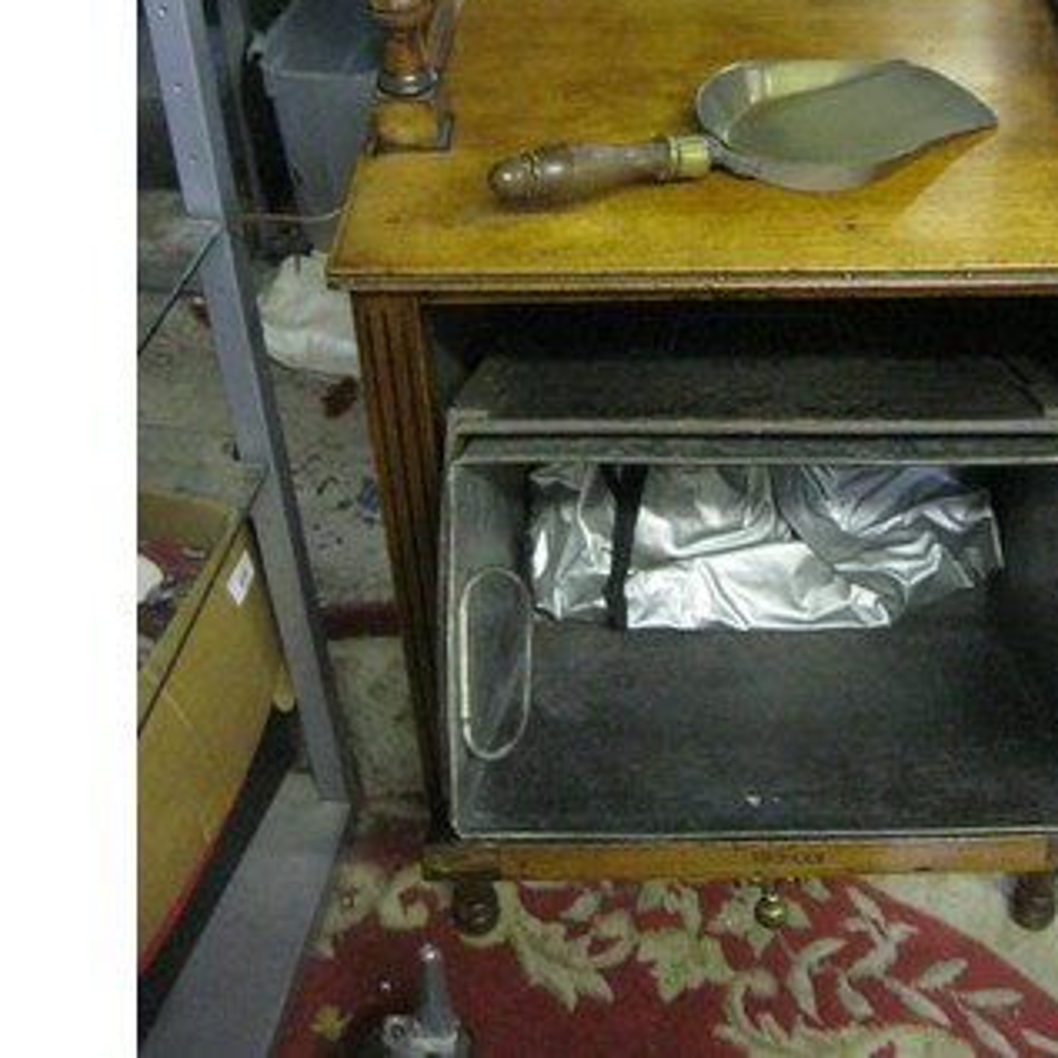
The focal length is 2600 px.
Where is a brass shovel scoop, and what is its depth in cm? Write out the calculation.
Pixel: (769, 128)
Endpoints: (495, 181), (976, 101)
Apparent span = sqrt((976 - 495)**2 + (181 - 101)**2) = 488 px
Real span ~ 24.4 cm
Depth = focal length * real span / apparent span = 2600 * 24.4 / 488 = 130.0 cm
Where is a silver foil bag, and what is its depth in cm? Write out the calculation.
Pixel: (759, 545)
Endpoints: (529, 549), (999, 542)
Apparent span = sqrt((999 - 529)**2 + (549 - 542)**2) = 470 px
Real span ~ 25.4 cm
Depth = focal length * real span / apparent span = 2600 * 25.4 / 470 = 140.5 cm
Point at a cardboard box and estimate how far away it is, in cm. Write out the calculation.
Pixel: (198, 705)
Endpoints: (141, 969), (221, 505)
Apparent span = sqrt((221 - 141)**2 + (969 - 505)**2) = 471 px
Real span ~ 23.7 cm
Depth = focal length * real span / apparent span = 2600 * 23.7 / 471 = 130.8 cm
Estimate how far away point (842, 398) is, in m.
1.271
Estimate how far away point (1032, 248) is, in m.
1.214
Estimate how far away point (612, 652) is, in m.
1.363
